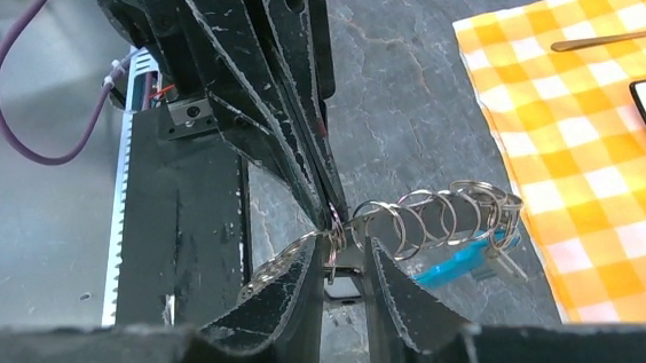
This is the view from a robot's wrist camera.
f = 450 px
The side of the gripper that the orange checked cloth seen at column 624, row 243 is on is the right.
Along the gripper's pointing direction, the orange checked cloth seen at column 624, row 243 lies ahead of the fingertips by 9.8 centimetres.
